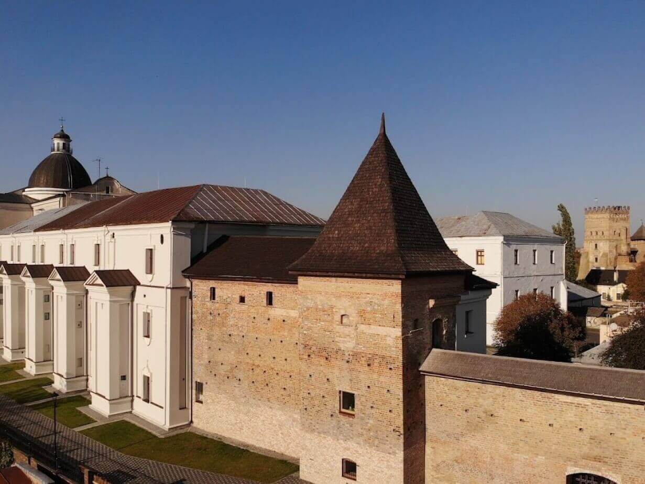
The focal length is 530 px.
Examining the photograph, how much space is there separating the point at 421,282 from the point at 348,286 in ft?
7.23

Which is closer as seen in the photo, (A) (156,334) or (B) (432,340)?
(B) (432,340)

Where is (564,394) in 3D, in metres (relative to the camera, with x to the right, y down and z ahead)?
(6.13, 3.86, 13.41)

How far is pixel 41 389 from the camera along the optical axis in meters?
29.8

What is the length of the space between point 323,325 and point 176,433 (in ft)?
32.2

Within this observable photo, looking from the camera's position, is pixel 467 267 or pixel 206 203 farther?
pixel 206 203

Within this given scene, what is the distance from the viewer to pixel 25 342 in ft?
121

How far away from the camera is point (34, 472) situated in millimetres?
16953

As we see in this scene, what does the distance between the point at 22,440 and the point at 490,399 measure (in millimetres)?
18232

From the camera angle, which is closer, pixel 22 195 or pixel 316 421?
pixel 316 421

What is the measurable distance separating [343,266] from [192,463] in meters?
9.63

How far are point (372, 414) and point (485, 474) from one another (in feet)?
11.3

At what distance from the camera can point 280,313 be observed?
20.0 metres

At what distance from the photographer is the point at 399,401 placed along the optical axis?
49.6 feet

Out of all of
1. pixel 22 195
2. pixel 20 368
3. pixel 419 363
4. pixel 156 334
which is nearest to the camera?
pixel 419 363

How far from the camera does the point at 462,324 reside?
909 inches

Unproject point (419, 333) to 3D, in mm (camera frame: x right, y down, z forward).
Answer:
(2924, 2750, 15977)

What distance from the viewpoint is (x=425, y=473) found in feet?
51.7

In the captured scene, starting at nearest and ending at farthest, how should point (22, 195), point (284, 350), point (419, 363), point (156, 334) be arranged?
1. point (419, 363)
2. point (284, 350)
3. point (156, 334)
4. point (22, 195)

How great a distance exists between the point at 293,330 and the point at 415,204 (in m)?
6.51

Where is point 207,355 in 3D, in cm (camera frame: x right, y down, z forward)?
(-493, 484, 2266)

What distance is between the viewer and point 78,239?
1222 inches

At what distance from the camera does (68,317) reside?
94.9 feet
